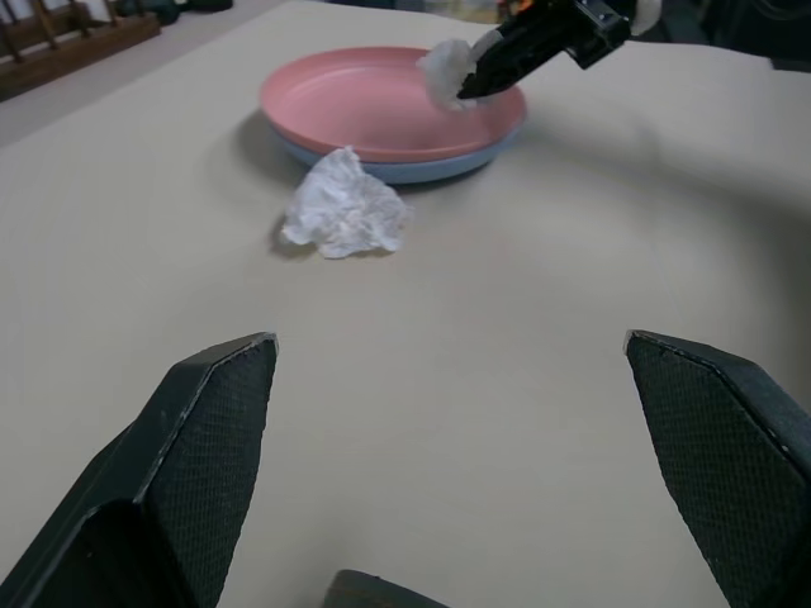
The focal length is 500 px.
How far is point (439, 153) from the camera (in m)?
0.311
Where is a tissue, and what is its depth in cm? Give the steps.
Position in the image: (345, 212)
Edges: (300, 185), (400, 232)
Apparent size = √((400 − 300)² + (232 − 185)²) = 110 px
True size ≈ 6.3 cm
Depth = focal length × true size ÷ apparent size = 500 × 6.3 ÷ 110 = 28.6 cm
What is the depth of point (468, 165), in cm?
33.1
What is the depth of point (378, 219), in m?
0.289
